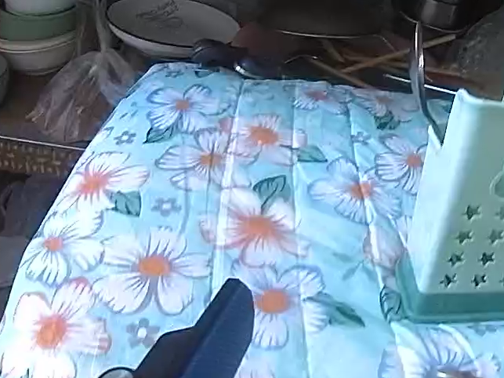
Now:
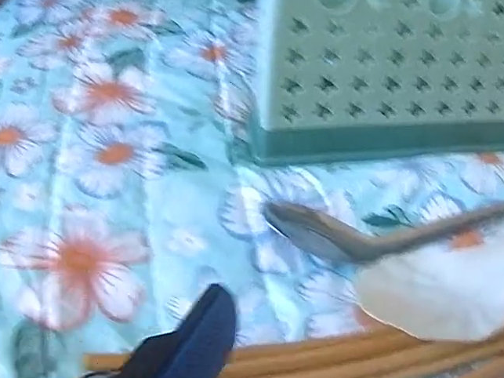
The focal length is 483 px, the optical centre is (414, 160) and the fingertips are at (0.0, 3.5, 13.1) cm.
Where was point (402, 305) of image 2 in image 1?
out of view
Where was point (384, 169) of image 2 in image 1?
out of view
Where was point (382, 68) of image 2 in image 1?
out of view
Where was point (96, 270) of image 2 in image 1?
out of view
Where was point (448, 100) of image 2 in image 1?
out of view
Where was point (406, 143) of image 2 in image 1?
out of view
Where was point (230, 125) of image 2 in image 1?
[380, 273]
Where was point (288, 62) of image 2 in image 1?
[457, 240]
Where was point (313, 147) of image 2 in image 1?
[463, 307]
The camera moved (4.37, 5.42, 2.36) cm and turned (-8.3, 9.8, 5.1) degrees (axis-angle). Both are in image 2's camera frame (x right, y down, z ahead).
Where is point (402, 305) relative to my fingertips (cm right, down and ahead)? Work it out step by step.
In image 1: out of view, so can't triangulate
Depth ≈ 20.9 cm
Right of the camera ≈ -0.6 cm
Down from the camera ≈ 6.5 cm
Offset = (right, down, depth) - fingertips = (-0.6, 6.5, 20.9) - (0.0, 3.5, 13.1) = (-0.6, 3.0, 7.8) cm
Between the fingers? no
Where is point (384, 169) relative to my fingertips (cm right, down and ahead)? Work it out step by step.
In image 1: out of view, so can't triangulate
Depth ≈ 27.1 cm
Right of the camera = (x - centre x) × depth / focal length = (384 - 414) × 27.1 / 483 = -1.7 cm
Down from the camera = (y - centre y) × depth / focal length = (169 - 160) × 27.1 / 483 = 0.5 cm
Offset = (right, down, depth) - fingertips = (-1.7, 0.5, 27.1) - (0.0, 3.5, 13.1) = (-1.7, -3.0, 14.0) cm
Between the fingers? no
